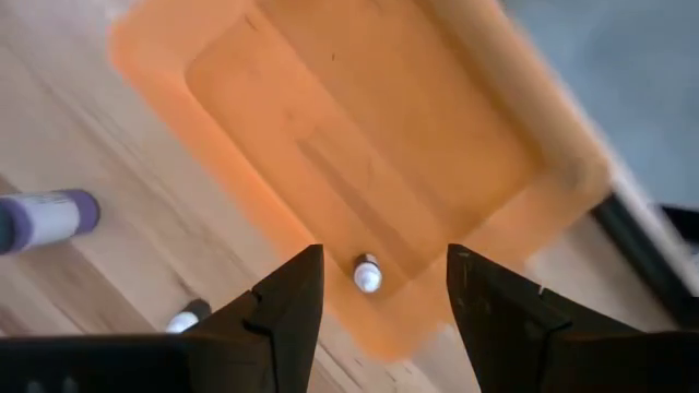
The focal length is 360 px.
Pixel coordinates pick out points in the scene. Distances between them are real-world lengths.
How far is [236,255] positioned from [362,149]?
127 millimetres

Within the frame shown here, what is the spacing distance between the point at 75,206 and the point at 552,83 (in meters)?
0.321

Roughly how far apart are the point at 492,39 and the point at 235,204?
0.213m

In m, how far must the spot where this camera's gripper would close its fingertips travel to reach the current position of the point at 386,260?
0.171

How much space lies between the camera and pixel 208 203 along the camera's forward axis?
0.269 m

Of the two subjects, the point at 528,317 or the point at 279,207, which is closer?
the point at 528,317

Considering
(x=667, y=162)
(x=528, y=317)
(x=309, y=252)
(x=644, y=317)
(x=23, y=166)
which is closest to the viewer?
(x=528, y=317)

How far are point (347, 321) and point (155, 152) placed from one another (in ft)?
0.643

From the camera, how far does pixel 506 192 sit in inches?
10.79

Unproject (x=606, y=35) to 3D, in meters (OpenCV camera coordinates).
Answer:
(0.675, -0.432, 0.932)

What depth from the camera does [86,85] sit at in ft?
0.835

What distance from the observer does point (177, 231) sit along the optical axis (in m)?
0.269

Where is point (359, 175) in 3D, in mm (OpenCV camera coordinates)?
(5, -17, 269)

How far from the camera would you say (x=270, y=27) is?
10.04 inches

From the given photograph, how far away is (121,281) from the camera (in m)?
0.270

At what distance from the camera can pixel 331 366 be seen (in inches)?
11.19

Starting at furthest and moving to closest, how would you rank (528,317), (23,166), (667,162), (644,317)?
1. (667,162)
2. (644,317)
3. (23,166)
4. (528,317)

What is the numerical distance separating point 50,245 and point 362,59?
0.274 meters

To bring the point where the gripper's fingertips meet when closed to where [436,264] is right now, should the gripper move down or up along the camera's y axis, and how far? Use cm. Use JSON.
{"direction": "down", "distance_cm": 3.5}

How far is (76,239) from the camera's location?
26.6 centimetres

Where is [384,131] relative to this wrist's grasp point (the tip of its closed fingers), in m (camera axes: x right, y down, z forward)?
(0.013, -0.068, 0.157)

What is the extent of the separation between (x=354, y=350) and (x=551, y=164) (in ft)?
0.688

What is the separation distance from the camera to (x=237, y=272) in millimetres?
274

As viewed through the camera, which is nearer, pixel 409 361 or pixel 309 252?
pixel 309 252

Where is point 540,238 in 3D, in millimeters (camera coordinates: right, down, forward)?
(147, 32, 277)

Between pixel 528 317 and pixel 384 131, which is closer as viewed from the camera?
pixel 528 317

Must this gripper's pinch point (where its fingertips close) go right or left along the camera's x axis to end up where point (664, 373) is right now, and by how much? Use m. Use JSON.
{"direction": "right", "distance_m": 0.024}
